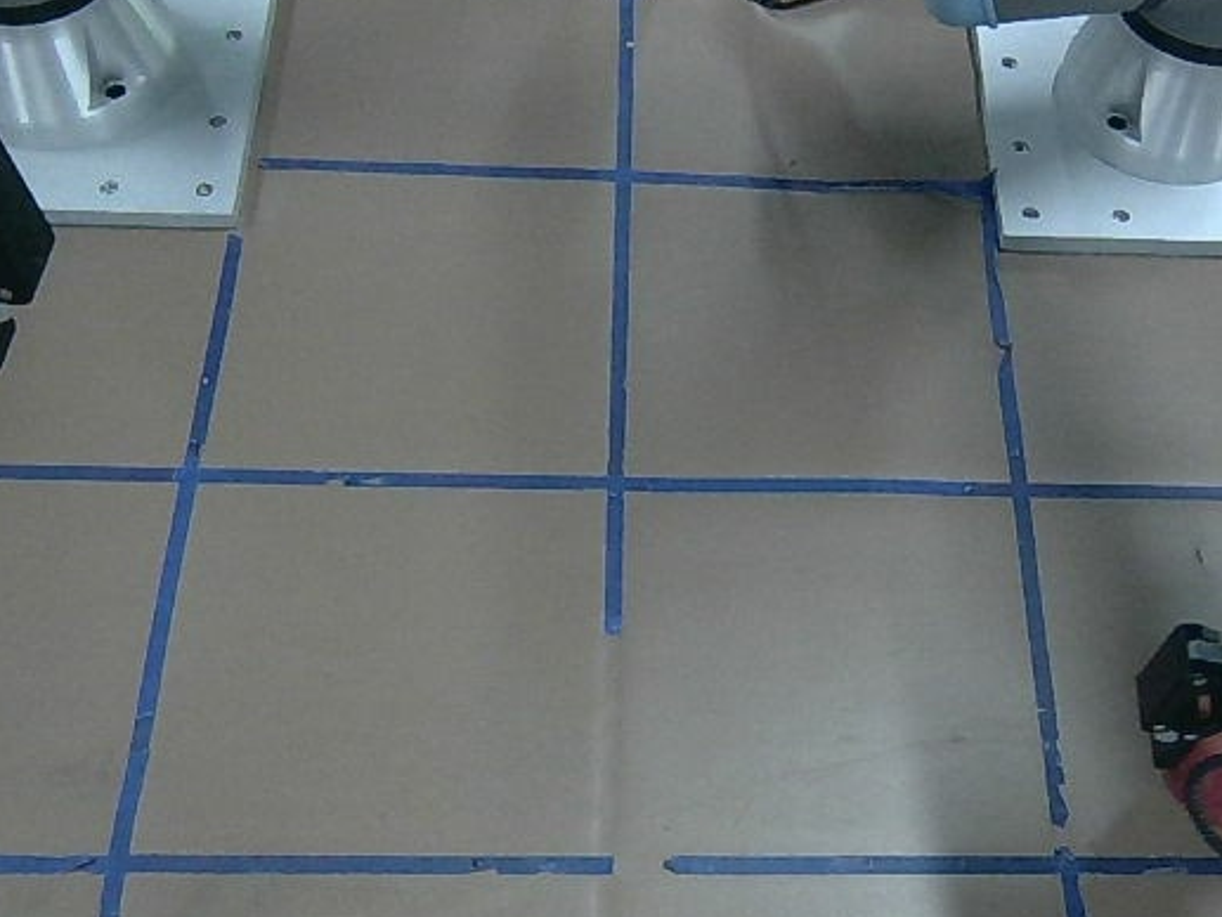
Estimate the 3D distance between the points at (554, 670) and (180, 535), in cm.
23.3
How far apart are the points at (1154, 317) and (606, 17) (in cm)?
43.9
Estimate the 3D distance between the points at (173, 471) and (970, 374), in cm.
48.3
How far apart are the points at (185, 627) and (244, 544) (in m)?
0.060
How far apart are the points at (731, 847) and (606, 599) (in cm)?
16.6
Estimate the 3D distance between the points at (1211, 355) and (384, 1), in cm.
62.5
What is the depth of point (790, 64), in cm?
114.0
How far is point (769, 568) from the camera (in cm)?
94.7
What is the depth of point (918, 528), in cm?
96.3
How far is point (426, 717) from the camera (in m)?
0.888
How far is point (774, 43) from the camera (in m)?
1.153
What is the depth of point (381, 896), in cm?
83.6
